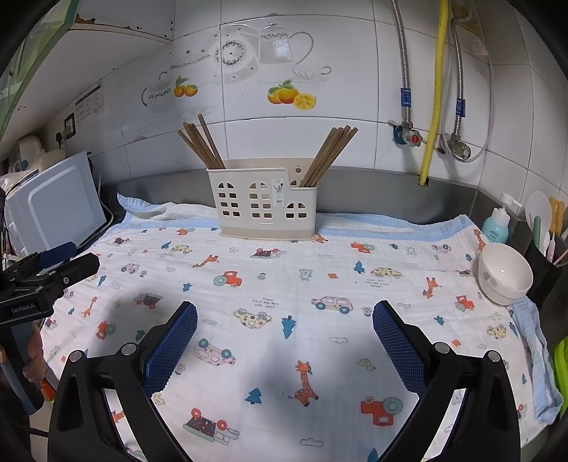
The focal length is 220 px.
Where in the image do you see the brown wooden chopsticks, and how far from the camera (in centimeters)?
(328,156), 29.4 centimeters

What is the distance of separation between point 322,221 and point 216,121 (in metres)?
0.327

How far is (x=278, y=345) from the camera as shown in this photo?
0.234m

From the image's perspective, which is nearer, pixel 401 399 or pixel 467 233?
pixel 401 399

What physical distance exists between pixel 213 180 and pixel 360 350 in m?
0.351

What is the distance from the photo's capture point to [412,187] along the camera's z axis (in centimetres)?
42.6

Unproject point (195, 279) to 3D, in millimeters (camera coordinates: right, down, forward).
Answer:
(-141, 61, 330)

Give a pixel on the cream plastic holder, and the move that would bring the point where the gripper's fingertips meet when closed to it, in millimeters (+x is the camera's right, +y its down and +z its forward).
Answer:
(265, 202), offset (-33, -104, 247)

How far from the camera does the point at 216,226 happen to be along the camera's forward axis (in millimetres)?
468

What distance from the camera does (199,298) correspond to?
29.6 centimetres

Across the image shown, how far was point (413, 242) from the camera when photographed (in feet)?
1.276

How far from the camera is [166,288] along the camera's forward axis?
0.312 metres

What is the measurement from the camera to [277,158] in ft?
1.274

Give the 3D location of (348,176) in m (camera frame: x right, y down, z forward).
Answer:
(0.139, -0.139, 0.440)

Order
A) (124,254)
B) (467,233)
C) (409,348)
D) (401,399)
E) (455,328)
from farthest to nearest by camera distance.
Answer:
1. (124,254)
2. (467,233)
3. (455,328)
4. (401,399)
5. (409,348)

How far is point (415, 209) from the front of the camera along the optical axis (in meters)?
0.451

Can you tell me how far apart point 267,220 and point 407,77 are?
0.405 metres

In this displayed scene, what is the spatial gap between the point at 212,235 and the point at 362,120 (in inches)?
15.74

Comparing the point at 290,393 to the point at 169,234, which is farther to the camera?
the point at 169,234
